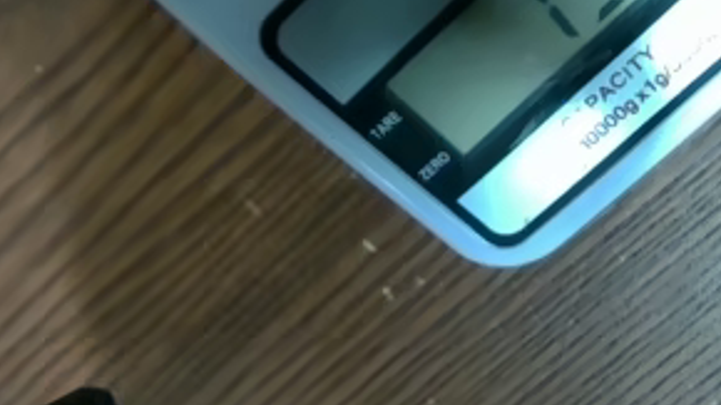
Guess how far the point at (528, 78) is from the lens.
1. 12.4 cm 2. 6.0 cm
1
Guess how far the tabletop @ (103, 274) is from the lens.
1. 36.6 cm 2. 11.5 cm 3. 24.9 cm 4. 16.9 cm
4
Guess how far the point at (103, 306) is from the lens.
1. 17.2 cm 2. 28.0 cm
1
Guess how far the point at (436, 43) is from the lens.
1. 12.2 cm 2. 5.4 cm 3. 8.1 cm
1
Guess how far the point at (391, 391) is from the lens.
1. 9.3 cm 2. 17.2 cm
2
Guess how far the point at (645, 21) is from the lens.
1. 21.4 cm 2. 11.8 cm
2
